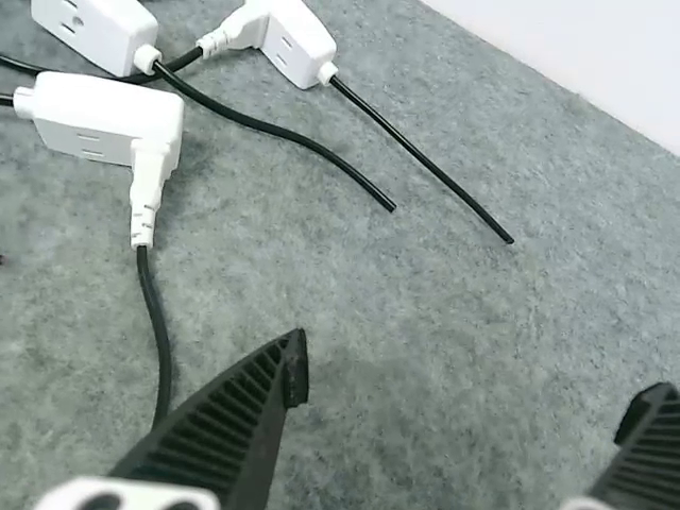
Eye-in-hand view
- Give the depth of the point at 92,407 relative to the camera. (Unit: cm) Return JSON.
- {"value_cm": 15.5}
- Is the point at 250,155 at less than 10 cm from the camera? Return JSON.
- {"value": false}
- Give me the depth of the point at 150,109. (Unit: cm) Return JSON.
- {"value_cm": 18.8}
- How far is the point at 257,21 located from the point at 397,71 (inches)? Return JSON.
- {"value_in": 3.7}
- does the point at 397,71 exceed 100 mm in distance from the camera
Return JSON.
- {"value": true}
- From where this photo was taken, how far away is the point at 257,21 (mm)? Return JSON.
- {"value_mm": 244}
